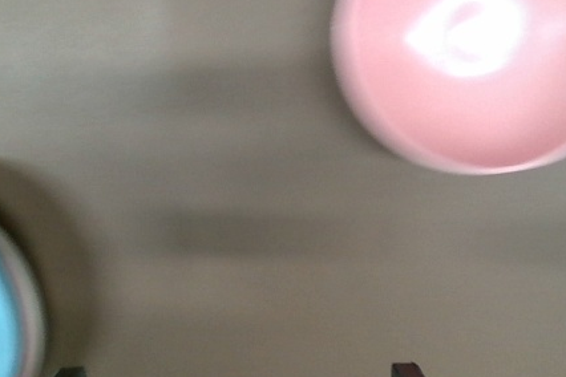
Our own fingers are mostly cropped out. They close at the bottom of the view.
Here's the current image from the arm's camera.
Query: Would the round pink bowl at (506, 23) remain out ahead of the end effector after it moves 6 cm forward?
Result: Yep
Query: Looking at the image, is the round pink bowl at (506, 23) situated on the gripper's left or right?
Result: Right
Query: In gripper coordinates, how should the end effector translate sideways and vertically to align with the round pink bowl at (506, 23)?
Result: Right: 13.3 cm, then up: 13.1 cm
